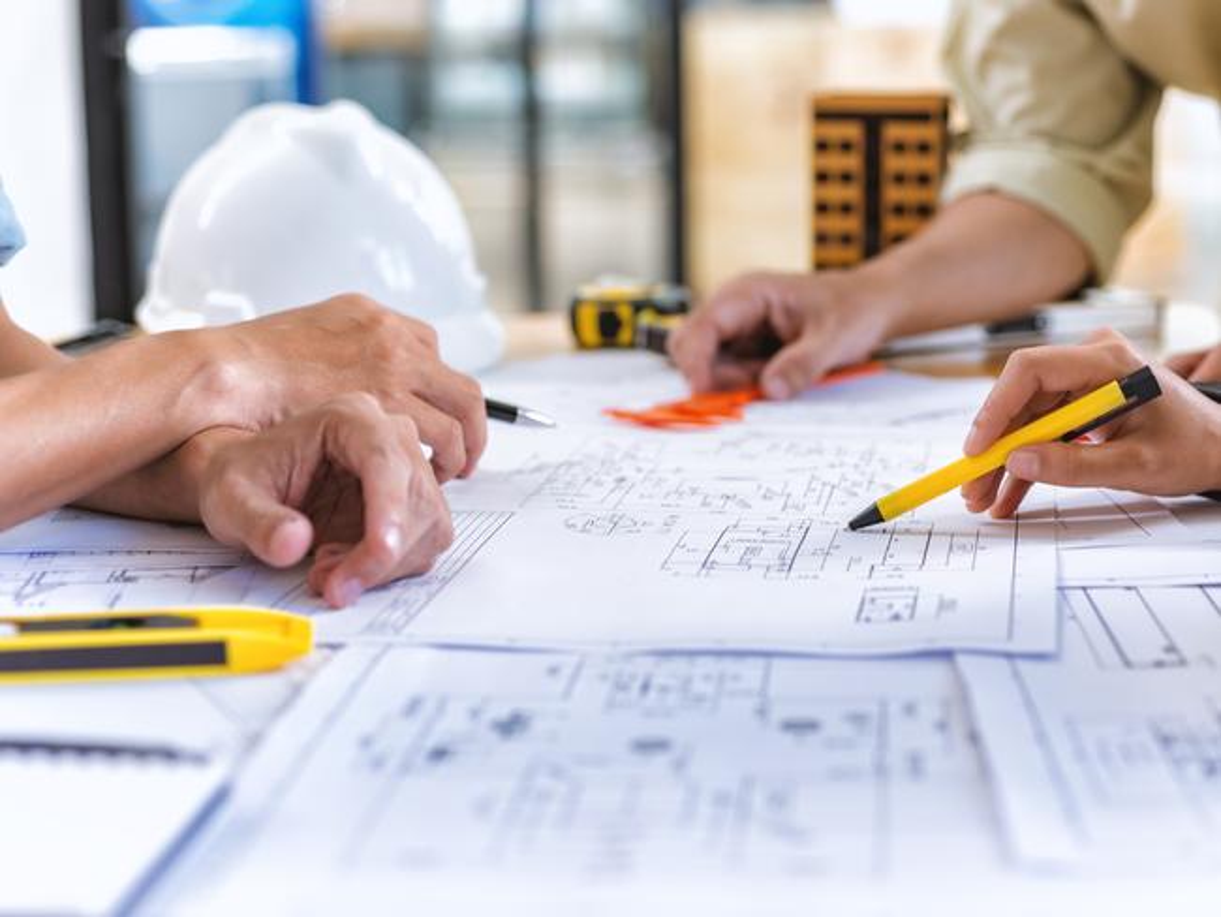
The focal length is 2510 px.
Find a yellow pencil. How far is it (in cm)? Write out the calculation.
Position in the image: (1028, 435)
Edges: (848, 525), (1156, 378)
Size in the image = √((1156 − 848)² + (525 − 378)²) = 341 px
True size ≈ 15.5 cm
Distance from the camera = focal length × true size / size in the image = 2510 × 15.5 / 341 = 114.1 cm
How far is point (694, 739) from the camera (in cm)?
91.1
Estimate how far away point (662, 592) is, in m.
1.049
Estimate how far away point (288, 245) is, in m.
1.478
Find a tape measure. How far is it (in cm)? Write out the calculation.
Position in the image: (626, 312)
Edges: (573, 322), (690, 301)
Size in the image = √((690 − 573)² + (322 − 301)²) = 119 px
True size ≈ 8.1 cm
Distance from the camera = focal length × true size / size in the image = 2510 × 8.1 / 119 = 170.8 cm
